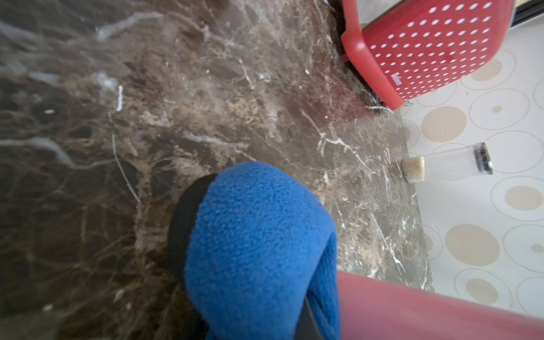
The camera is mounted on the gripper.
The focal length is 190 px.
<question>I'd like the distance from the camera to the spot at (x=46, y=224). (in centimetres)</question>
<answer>about 7.1 centimetres</answer>
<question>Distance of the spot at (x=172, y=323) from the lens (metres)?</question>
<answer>about 0.087 metres</answer>
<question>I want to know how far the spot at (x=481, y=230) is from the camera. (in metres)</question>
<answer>about 0.524 metres</answer>
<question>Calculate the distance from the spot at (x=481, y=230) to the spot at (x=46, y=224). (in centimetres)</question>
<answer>about 81.8 centimetres</answer>
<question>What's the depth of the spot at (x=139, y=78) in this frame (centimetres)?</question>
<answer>about 10.1 centimetres</answer>
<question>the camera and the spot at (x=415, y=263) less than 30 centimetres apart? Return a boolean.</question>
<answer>false</answer>
